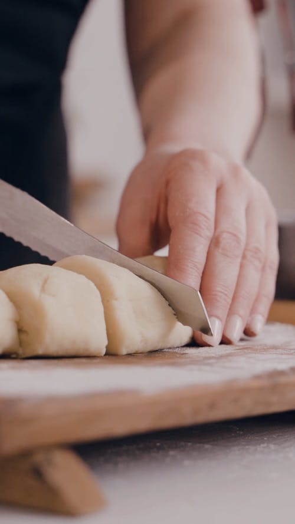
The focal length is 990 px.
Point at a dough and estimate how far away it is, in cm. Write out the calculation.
Position in the image: (131, 308)
Edges: (71, 256), (177, 346)
Span in the image = sqrt((177 - 71)^2 + (346 - 256)^2) = 139 px
Actual span: about 6.8 cm
Depth = focal length * actual span / span in the image = 990 * 6.8 / 139 = 48.4 cm
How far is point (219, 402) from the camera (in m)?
0.392
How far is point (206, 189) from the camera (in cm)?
55.9
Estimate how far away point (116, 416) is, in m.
0.367
